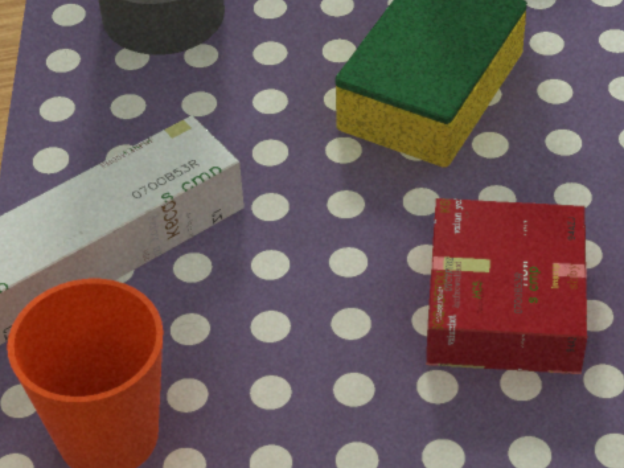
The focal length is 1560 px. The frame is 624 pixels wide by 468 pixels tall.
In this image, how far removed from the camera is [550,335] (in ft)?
2.489

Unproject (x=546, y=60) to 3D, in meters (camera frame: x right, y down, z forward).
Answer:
(0.140, -0.103, 0.932)

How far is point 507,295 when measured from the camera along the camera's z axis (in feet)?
2.543

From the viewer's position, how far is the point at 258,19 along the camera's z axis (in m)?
0.965

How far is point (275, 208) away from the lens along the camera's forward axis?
861mm

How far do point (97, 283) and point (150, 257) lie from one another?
0.360 feet

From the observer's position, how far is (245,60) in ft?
3.086

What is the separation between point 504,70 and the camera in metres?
0.911

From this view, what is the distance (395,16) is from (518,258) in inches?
7.26

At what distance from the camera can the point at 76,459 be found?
0.737 m

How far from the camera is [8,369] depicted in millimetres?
794

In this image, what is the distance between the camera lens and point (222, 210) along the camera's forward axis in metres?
0.851

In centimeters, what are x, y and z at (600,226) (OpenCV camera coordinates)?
(15.6, -0.4, 84.5)

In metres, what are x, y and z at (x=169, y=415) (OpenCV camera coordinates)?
(-0.070, 0.090, 0.772)
